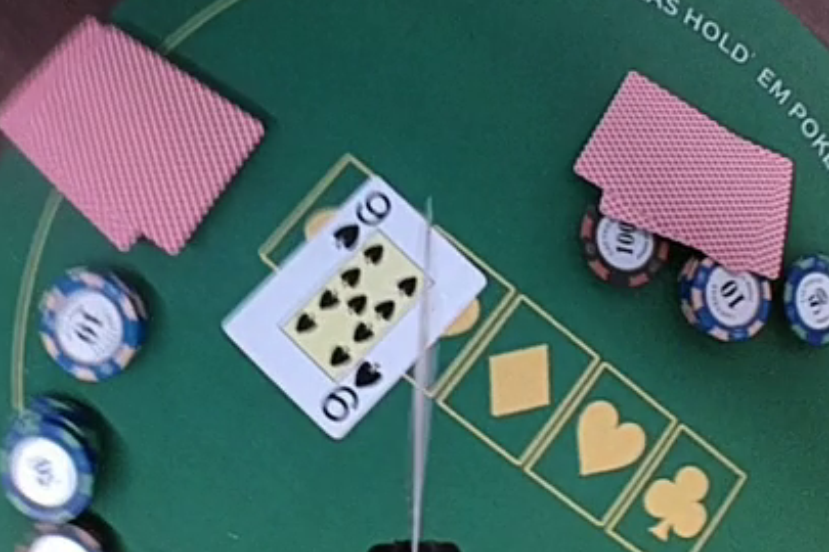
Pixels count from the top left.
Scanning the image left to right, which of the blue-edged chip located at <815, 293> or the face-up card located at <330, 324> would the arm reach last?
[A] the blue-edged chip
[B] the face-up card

[A]

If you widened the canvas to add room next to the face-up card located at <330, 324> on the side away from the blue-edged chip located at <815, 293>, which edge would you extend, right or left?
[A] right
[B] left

[B]

